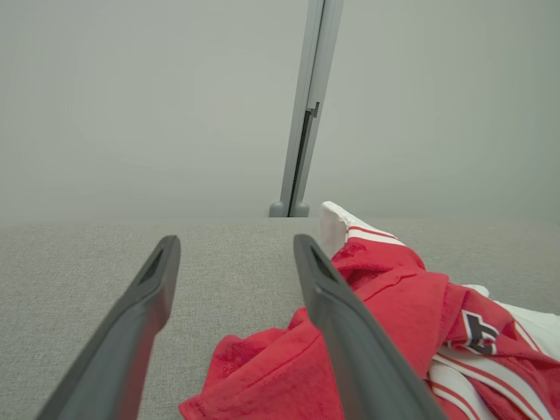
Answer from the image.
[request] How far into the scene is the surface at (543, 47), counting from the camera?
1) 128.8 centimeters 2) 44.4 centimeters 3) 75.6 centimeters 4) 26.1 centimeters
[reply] 3)
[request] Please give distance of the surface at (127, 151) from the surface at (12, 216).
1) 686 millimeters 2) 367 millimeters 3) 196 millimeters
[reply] 2)
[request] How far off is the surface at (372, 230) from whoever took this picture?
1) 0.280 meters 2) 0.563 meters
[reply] 1)
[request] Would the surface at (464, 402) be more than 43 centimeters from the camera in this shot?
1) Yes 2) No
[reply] 2)
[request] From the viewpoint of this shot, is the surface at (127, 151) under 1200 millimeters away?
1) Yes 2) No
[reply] 1)
